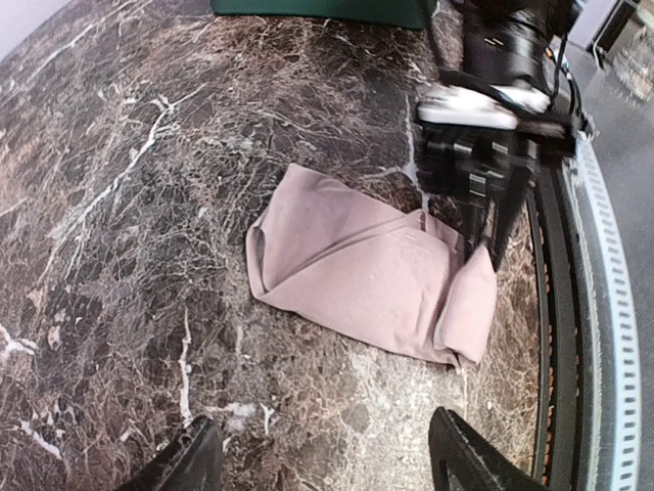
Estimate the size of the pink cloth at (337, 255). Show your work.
Real size ≈ 16.6 cm
Endpoints: (252, 225), (493, 312)
Size in the image = √((493 - 252)² + (312 - 225)²) = 256 px
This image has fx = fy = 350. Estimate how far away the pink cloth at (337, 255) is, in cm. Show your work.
Depth = focal length · real size / size in the image = 350 · 16.6 / 256 = 22.7 cm
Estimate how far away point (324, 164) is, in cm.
26.5
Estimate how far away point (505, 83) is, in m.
0.167
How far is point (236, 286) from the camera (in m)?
0.213
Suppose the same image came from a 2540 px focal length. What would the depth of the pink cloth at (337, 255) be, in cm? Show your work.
Depth = focal length · real size / size in the image = 2540 · 16.6 / 256 = 164.7 cm
